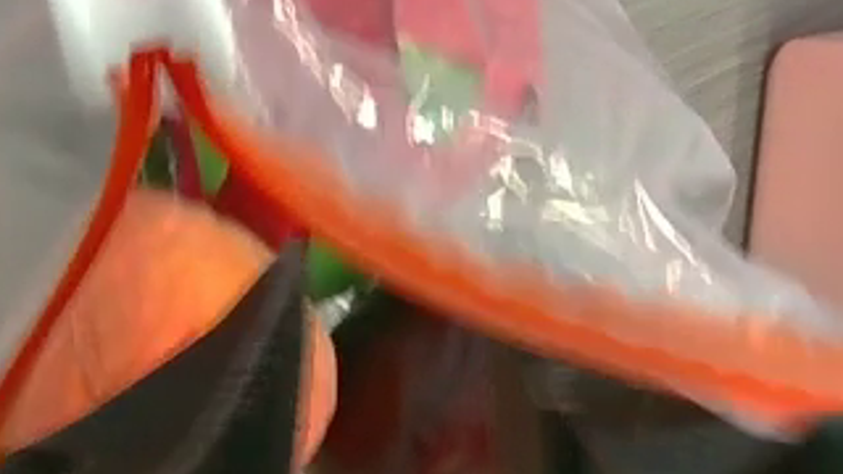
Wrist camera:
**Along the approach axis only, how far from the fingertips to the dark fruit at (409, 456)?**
Approximately 1.4 centimeters

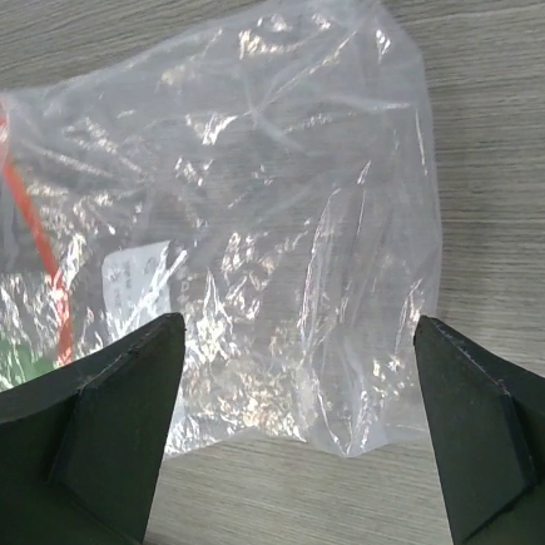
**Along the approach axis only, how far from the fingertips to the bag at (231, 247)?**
Approximately 10.8 centimeters

